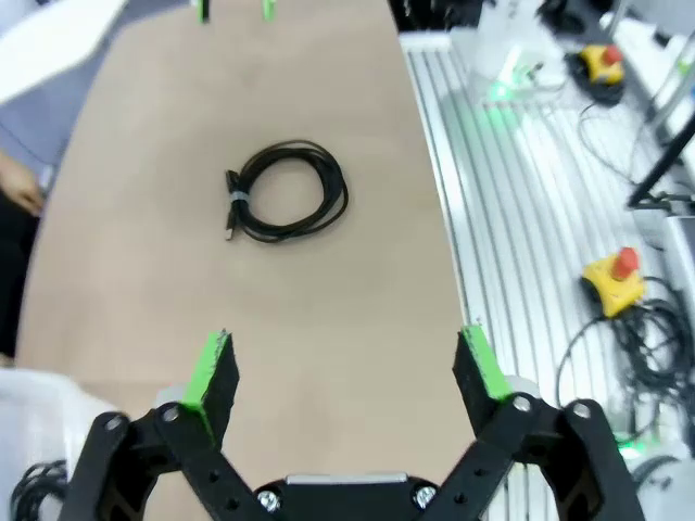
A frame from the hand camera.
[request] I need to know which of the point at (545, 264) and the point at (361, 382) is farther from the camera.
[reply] point at (545, 264)
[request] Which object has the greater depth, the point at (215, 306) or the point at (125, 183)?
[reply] point at (125, 183)
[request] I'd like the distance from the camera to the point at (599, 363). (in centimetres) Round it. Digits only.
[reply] 49
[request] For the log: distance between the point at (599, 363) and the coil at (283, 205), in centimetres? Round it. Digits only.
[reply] 50
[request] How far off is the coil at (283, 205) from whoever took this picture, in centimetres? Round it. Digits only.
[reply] 46
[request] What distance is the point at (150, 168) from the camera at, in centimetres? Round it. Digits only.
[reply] 50
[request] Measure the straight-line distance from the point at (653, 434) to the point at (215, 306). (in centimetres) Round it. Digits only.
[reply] 59
